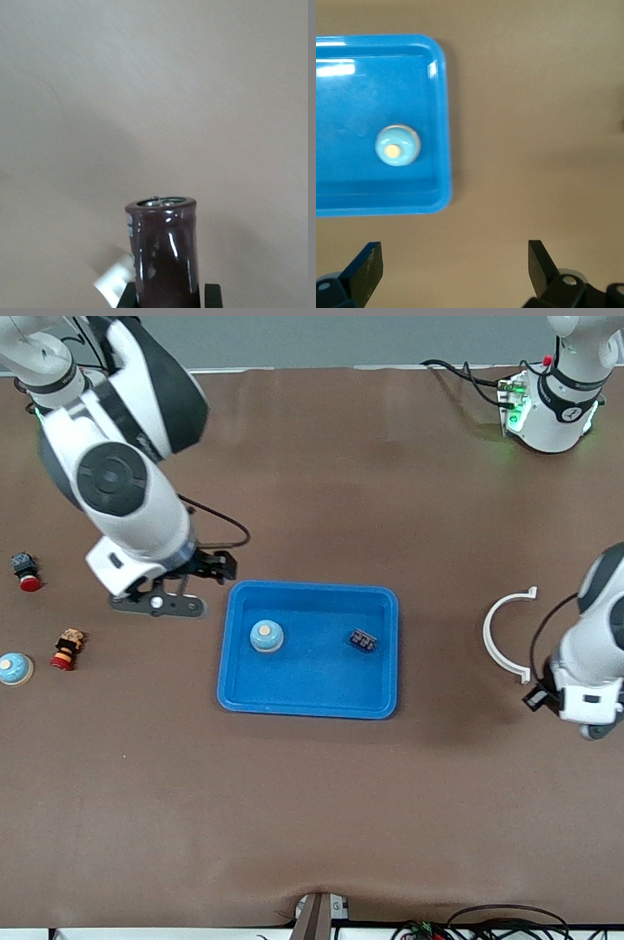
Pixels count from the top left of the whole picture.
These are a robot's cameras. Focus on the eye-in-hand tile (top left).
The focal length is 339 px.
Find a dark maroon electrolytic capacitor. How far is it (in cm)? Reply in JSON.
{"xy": [166, 271], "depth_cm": 13.1}
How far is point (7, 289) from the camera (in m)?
0.274
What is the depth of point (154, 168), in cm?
25.5
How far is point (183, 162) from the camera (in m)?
0.253
